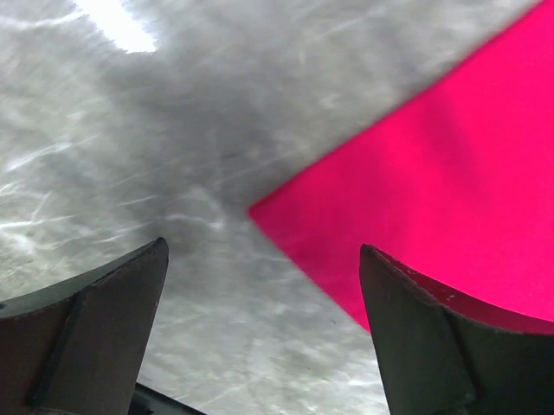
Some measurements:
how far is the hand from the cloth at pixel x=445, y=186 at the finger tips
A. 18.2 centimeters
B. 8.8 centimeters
B
